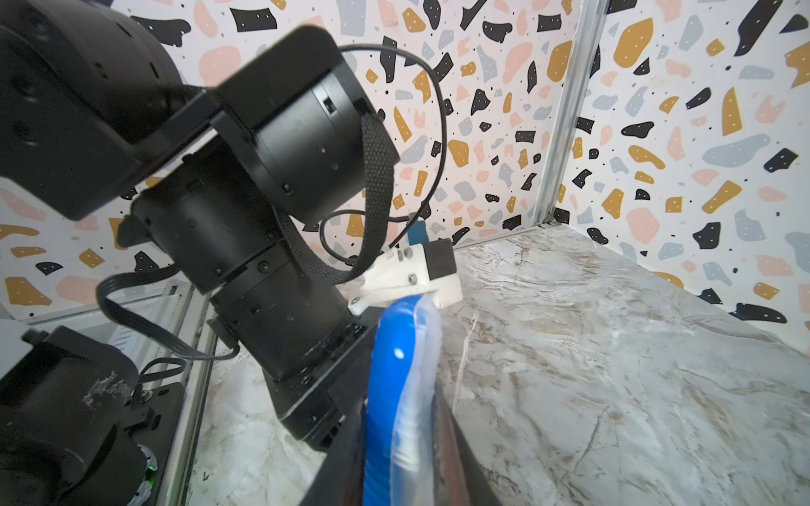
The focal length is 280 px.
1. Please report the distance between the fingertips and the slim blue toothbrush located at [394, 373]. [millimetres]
26 millimetres
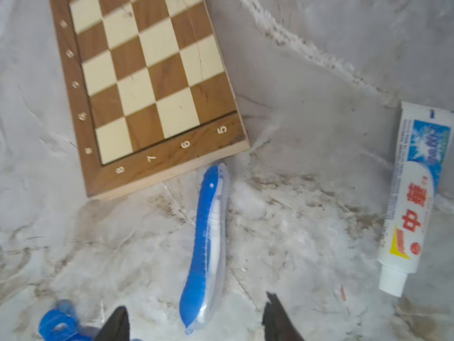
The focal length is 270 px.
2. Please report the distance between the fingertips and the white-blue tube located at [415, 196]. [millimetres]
136 millimetres
